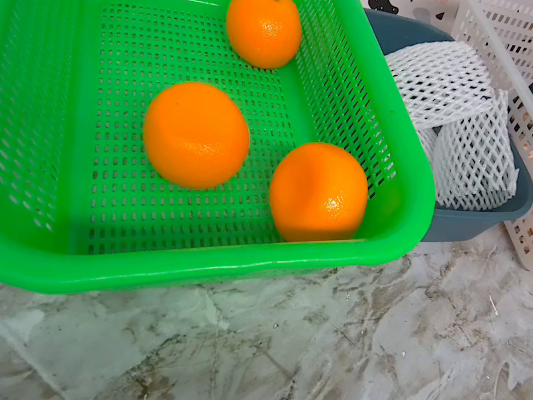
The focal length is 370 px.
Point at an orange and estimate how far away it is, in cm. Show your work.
Position in the image: (196, 131)
Opposite edges: (143, 136), (249, 136)
Size in pixels = 249 − 143 = 106 px
Actual size ≈ 7.2 cm
Distance = focal length × actual size / size in pixels = 370 × 7.2 / 106 = 25.1 cm
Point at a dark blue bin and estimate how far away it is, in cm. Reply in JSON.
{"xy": [456, 232], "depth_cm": 30.4}
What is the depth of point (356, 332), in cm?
27.8
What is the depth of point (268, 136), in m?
0.338
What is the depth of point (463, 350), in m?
0.299
